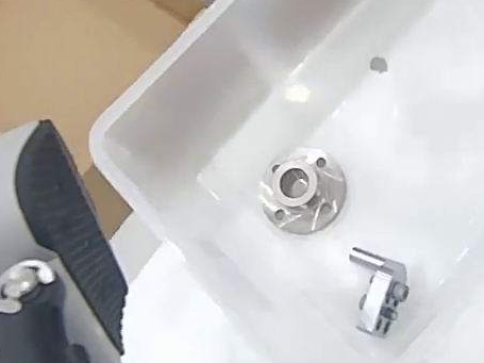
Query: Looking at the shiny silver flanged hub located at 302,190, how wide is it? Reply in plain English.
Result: The width across the shiny silver flanged hub located at 302,190 works out to 55 mm.
